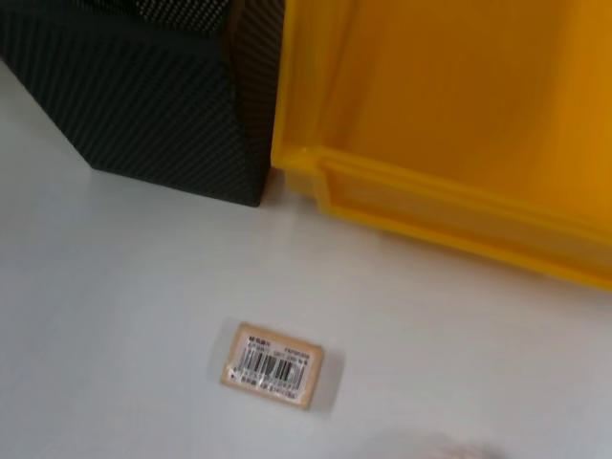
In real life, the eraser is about 32 mm long.
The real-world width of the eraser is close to 22 mm.
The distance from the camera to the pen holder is 163 mm.
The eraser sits 203 mm from the camera.
